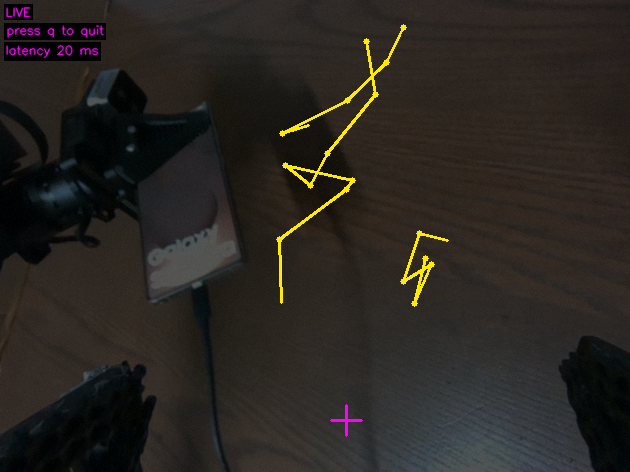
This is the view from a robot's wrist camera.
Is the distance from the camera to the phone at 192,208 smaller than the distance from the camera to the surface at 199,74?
yep
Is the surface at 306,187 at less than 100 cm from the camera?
yep
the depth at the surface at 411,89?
approximately 36.6 cm
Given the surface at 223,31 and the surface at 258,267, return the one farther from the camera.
the surface at 223,31
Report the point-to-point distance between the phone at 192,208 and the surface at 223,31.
approximately 34.1 cm
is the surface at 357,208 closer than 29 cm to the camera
nope
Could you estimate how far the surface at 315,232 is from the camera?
approximately 40.0 cm
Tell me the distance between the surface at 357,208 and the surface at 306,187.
approximately 6.6 cm
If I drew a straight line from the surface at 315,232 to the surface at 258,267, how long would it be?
approximately 7.7 cm
